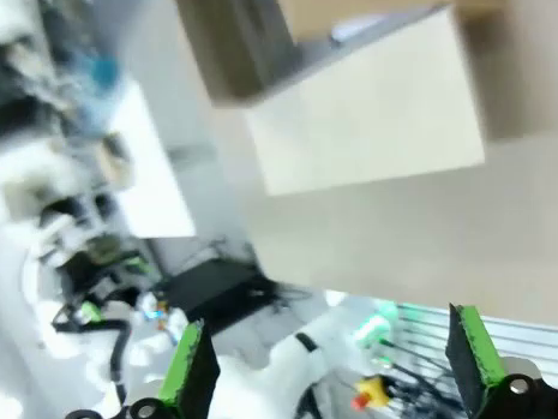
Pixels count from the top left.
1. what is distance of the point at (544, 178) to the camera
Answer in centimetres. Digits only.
37.7
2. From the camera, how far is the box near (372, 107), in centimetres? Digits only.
39.7
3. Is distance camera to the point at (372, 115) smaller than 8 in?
no
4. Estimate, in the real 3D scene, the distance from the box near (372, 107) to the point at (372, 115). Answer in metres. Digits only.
0.008
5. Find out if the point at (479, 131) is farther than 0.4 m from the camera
no
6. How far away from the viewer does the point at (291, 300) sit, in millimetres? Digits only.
2744
